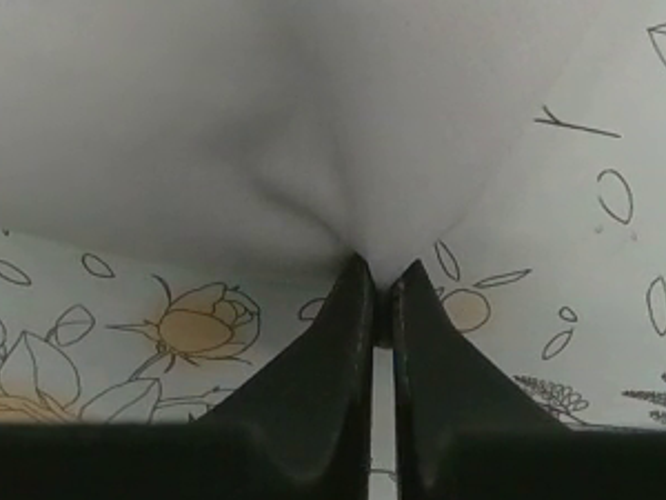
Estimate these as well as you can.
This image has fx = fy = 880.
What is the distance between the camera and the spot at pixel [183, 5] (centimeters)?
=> Looks like 12.7 cm.
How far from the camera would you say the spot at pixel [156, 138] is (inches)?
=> It's 5.5 in away.
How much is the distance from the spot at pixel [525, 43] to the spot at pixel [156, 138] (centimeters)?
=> Best guess: 6.0 cm.
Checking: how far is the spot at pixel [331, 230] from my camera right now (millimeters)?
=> It's 149 mm away.
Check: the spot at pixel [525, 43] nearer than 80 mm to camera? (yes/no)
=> no
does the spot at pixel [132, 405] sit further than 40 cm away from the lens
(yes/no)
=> no
